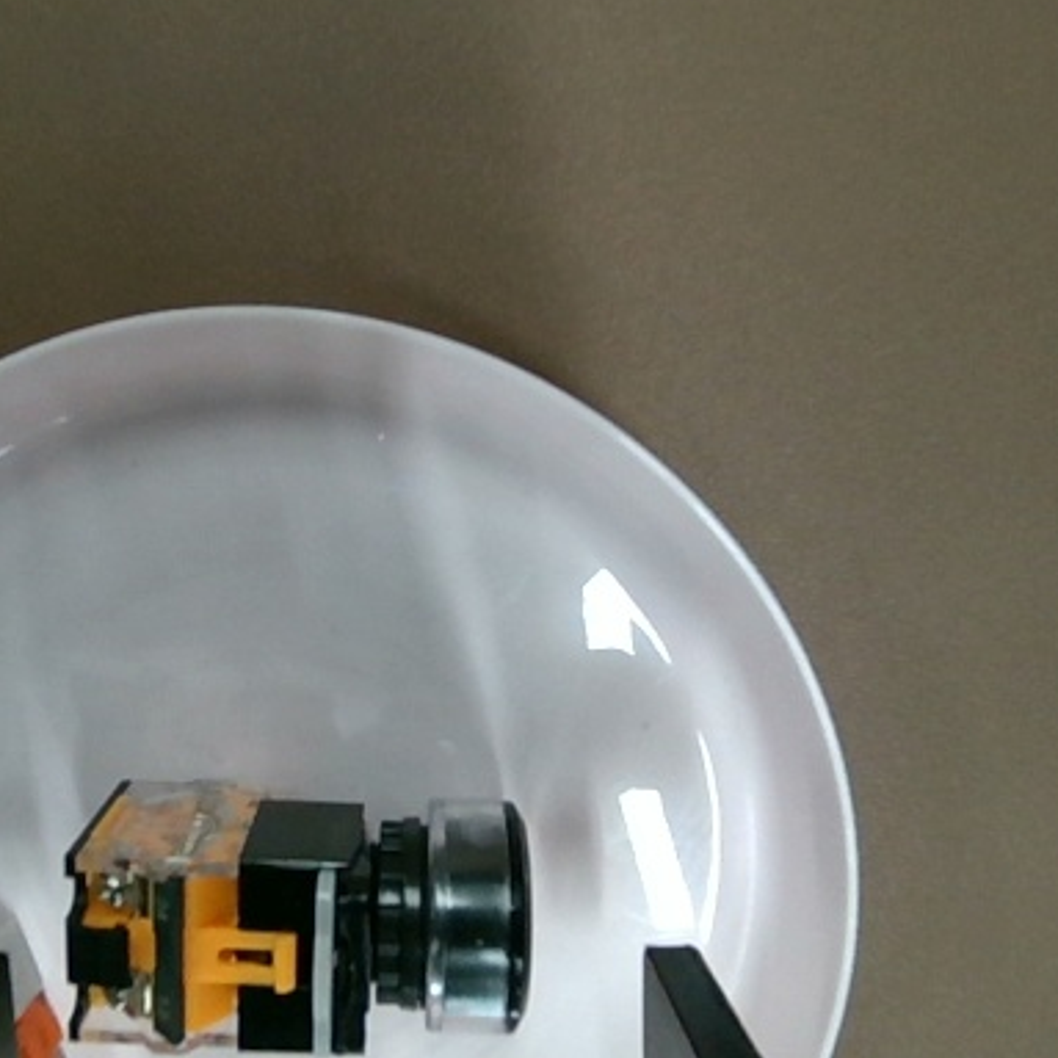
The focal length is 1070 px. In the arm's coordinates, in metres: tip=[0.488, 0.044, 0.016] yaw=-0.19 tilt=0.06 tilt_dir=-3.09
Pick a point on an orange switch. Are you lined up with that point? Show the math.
Orange switch: pixel (296, 921)
Going straight down, the gripper lands at: (328, 968)
Error right in the picture ≈ -0.003 m
Error up in the picture ≈ 0.014 m
Picture right, in the arm's axes = (cos(yaw), sin(yaw)) = (cos(-0.19), sin(-0.19)) = (0.982, -0.189)
Picture up, in the arm's axes = (-sin(yaw), cos(yaw)) = (0.189, 0.982)
Move = error right * picture right + error up * picture up = -0.003 * (0.982, -0.189) + 0.014 * (0.189, 0.982) = (0.000, 0.014) m
Goal = tip + move = (0.488, 0.044) + (0.000, 0.014) = (0.488, 0.058) m
Length of the move = sqrt(0.000^2 + 0.014^2) = 0.014 m
Lined up (within 0.02 m)? 0.014 < 0.02, so yes
